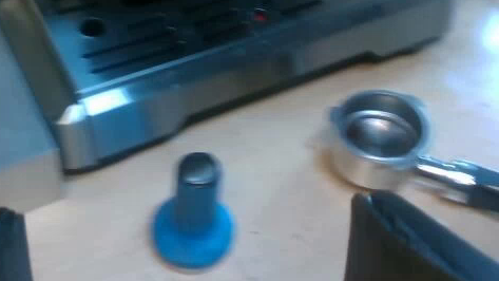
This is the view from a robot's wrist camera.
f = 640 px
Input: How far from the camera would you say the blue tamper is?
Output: 36.9cm.
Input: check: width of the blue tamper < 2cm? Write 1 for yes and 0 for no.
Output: 0
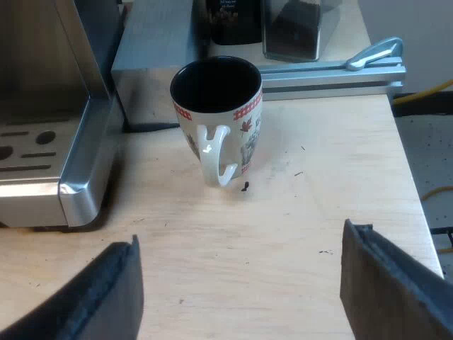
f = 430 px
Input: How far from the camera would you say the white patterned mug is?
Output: 42.7cm.
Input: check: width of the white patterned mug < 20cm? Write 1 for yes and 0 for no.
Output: 1
